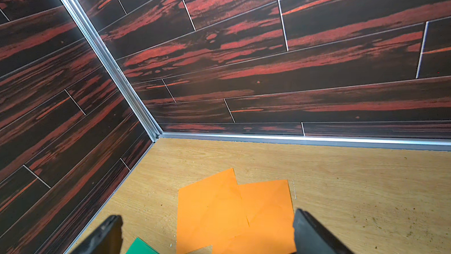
- the orange paper at pixel (264, 242) vertical misalignment, end effector frame: Down 32.8 centimetres.
- the orange paper at pixel (264, 242) horizontal side vs hand: Right.
- the orange paper at pixel (264, 242) depth from viewpoint: 41.4 centimetres.
